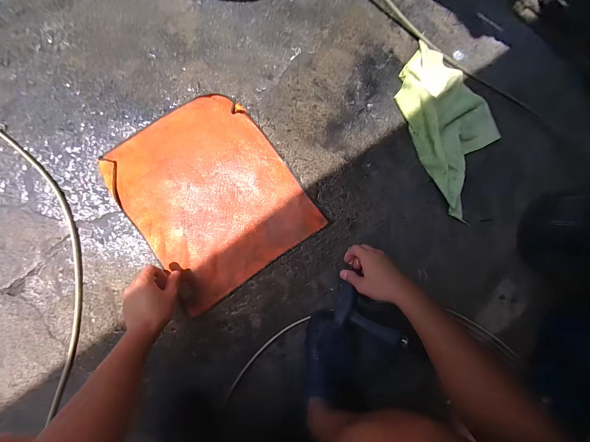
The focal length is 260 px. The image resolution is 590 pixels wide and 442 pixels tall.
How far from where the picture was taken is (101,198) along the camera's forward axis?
56.3 centimetres

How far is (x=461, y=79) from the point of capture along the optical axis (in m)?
0.665

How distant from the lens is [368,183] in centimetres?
63.4

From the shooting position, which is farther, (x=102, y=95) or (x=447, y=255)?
(x=447, y=255)

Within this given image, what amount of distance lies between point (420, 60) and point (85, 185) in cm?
86.0

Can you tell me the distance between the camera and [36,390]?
54.9 centimetres

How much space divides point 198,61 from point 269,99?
0.187 metres

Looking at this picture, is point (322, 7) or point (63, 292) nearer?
point (63, 292)

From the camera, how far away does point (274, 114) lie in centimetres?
62.0

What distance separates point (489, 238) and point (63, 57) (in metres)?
1.109

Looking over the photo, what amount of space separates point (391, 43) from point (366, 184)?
1.274 feet

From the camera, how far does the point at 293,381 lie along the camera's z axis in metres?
0.596

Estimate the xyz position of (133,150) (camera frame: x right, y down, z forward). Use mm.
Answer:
(-360, -157, 570)

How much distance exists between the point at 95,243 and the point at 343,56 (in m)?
0.736

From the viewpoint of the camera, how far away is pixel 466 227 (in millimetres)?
661

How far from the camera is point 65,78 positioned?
22.51 inches

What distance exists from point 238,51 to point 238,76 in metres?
0.062

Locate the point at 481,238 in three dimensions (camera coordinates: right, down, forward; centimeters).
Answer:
(47.8, 4.4, 65.5)

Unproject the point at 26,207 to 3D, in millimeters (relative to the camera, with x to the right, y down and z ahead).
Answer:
(-566, -28, 541)

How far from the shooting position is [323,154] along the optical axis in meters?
0.628

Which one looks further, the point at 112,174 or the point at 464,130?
the point at 464,130
